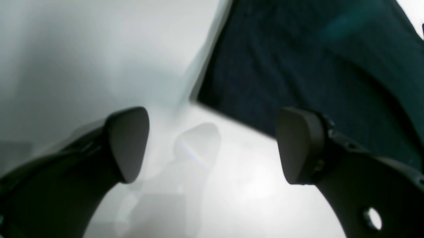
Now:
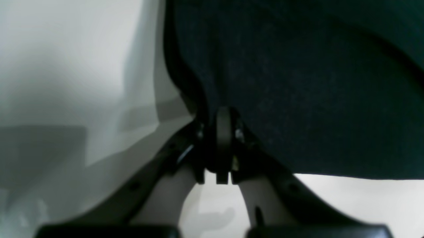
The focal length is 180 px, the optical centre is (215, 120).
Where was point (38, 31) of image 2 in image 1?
[128, 77]
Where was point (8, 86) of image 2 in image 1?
[98, 110]
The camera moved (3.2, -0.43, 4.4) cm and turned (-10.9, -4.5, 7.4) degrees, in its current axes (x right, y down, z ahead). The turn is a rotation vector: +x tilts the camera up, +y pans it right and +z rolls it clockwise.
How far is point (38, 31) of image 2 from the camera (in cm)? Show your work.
Match in image 1: (128, 77)
Lens distortion: too large to triangulate
Depth by eye ≈ 9.5 cm
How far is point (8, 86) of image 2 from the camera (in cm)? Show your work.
Match in image 1: (98, 110)
Lens distortion: too large to triangulate
Depth by eye ≈ 9.4 cm
